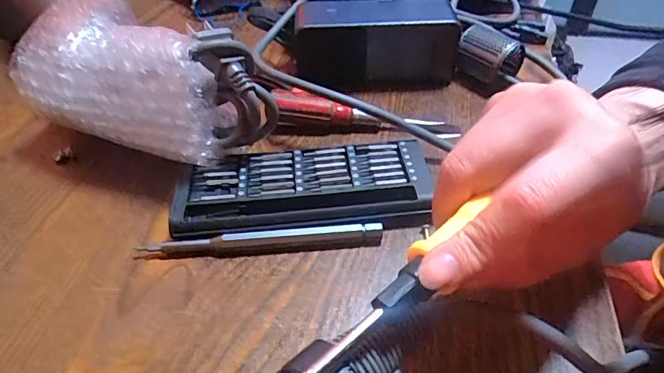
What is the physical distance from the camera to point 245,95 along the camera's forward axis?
0.889 ft

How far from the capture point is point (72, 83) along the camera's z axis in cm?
27.3

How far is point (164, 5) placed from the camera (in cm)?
51.8

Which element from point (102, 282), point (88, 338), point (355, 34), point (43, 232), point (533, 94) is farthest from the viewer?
point (355, 34)

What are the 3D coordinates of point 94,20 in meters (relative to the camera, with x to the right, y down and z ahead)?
(-0.150, -0.105, 0.292)

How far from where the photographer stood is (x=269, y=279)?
0.814ft

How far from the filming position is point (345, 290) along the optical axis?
0.797ft

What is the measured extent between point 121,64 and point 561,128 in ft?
0.753

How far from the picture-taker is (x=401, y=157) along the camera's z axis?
0.296 m

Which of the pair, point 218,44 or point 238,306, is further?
point 218,44

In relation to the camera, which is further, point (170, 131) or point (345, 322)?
point (170, 131)

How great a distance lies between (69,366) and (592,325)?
0.826 ft

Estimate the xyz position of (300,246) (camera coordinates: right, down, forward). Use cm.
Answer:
(-1.8, 3.4, 26.0)

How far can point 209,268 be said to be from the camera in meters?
0.255

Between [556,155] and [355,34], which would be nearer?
[556,155]

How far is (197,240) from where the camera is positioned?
0.260 meters

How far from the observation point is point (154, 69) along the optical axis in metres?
0.255

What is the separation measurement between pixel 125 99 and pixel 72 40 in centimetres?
5.3

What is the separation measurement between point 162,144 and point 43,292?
0.102 m

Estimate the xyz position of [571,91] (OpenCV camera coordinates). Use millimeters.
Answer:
(84, -33, 158)

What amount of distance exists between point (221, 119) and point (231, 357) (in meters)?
0.163

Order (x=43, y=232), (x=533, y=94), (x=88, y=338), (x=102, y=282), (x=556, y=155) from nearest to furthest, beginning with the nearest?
(x=556, y=155)
(x=533, y=94)
(x=88, y=338)
(x=102, y=282)
(x=43, y=232)

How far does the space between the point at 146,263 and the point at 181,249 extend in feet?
0.067
